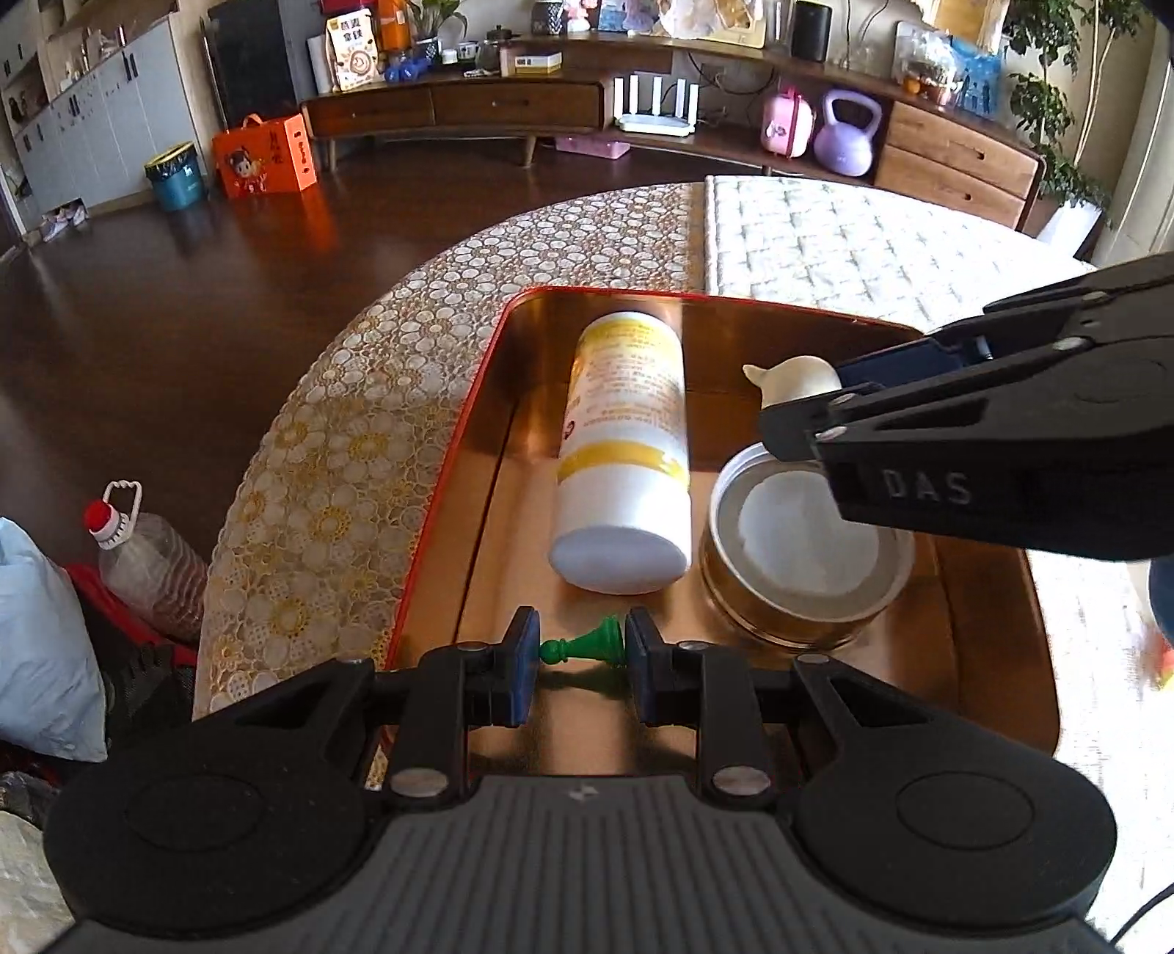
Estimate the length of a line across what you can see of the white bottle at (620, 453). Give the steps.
Actual span ≈ 4.2 cm
Opposite edges: (560, 453), (687, 453)
Span in pixels = 687 - 560 = 127 px
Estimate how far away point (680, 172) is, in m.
1.590
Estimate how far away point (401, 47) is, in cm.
148.3
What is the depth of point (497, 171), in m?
1.635
